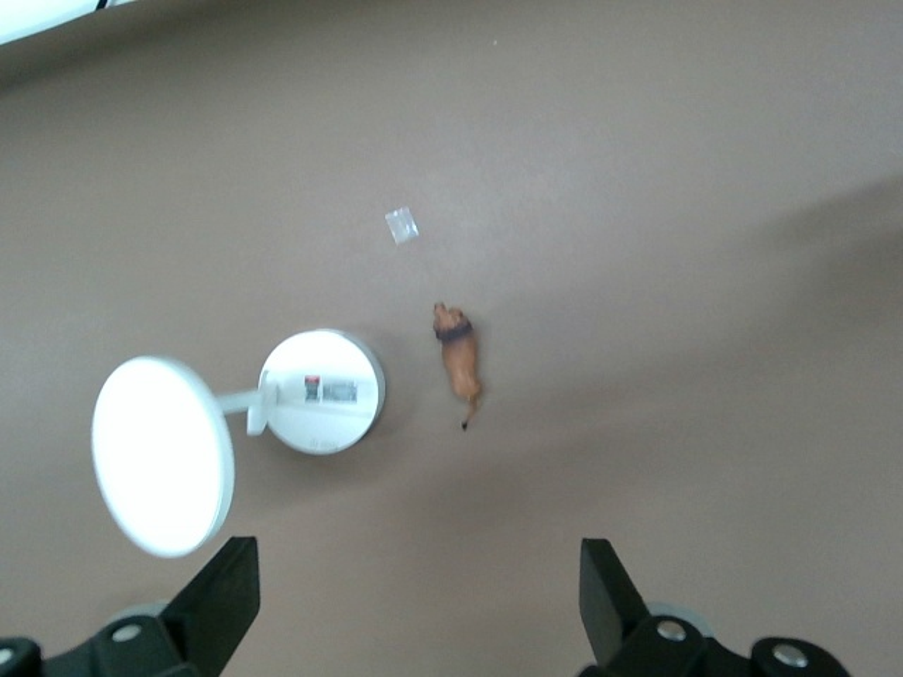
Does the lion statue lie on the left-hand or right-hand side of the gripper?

right

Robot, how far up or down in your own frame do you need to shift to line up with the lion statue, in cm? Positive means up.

+1.6

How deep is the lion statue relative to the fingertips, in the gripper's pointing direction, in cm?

34.4

